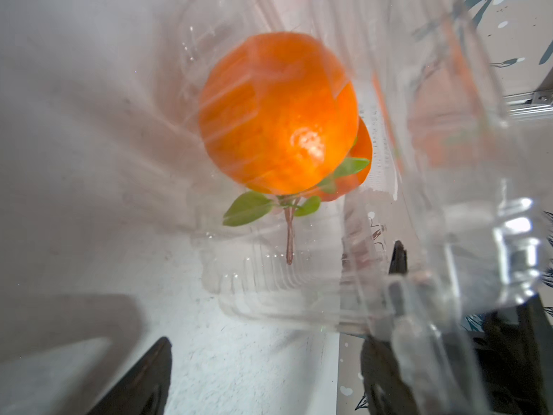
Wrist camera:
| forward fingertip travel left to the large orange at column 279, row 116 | 3 cm |
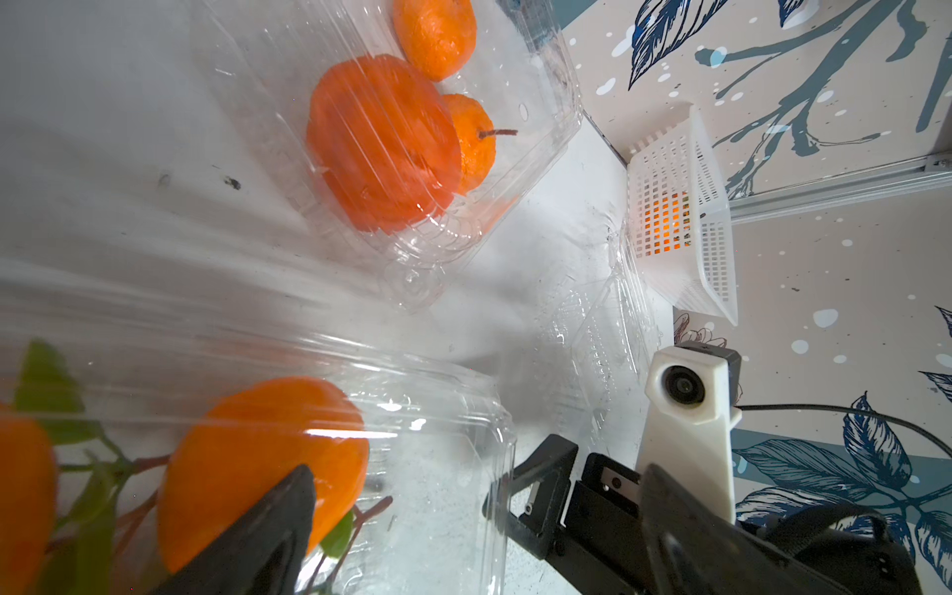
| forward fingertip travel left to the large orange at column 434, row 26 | 20 cm |
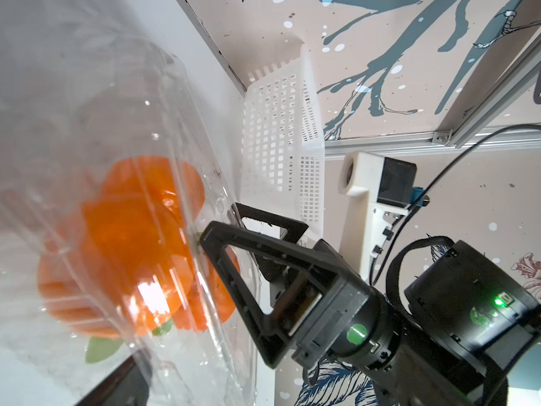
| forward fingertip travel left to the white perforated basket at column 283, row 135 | 30 cm |
